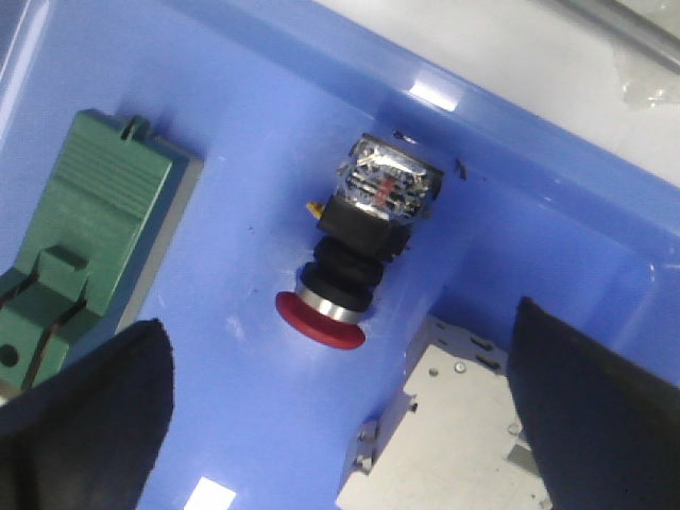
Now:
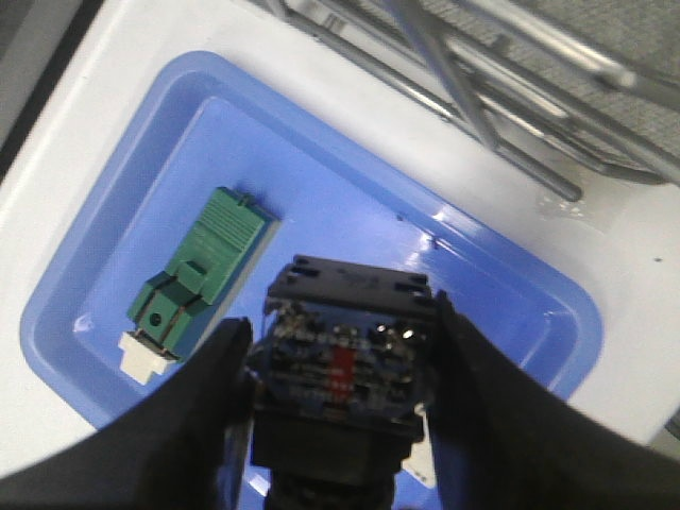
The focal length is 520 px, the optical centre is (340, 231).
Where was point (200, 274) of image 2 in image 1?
[75, 268]
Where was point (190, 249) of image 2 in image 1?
[52, 225]
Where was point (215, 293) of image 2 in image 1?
[107, 296]
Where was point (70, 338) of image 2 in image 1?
out of view
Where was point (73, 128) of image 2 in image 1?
out of view
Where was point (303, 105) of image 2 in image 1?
out of view
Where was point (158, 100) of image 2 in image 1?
out of view
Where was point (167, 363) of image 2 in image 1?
hidden
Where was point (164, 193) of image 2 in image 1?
[1, 137]
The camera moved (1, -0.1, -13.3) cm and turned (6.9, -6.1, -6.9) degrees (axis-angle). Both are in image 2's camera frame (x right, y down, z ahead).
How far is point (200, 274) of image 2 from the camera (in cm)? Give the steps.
Same point in image 1: (75, 268)
Lens distortion: small
Corrected for the turn = (75, 268) rotated by (-6.9, 6.1, 6.9) degrees = (133, 300)
Disparity in x = 133 - 200 = -67 px
Pixels from centre = 133 - 340 = -207 px
Depth = (focal length × move right - pixels from centre × move ahead) / disparity = (520 × 1 - (-207) × (-13.3)) / (-67) = (520 - 2753.1) / (-67) = -2233.1 / (-67) = 33.3 cm
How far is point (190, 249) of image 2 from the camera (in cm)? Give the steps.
Same point in image 1: (52, 225)
Lens distortion: small
Corrected for the turn = (52, 225) rotated by (-6.9, 6.1, 6.9) degrees = (119, 257)
Disparity in x = 119 - 190 = -71 px
Pixels from centre = 119 - 340 = -221 px
Depth = (focal length × move right - pixels from centre × move ahead) / disparity = (520 × 1 - (-221) × (-13.3)) / (-71) = (520 - 2939.3) / (-71) = -2419.3 / (-71) = 34.1 cm
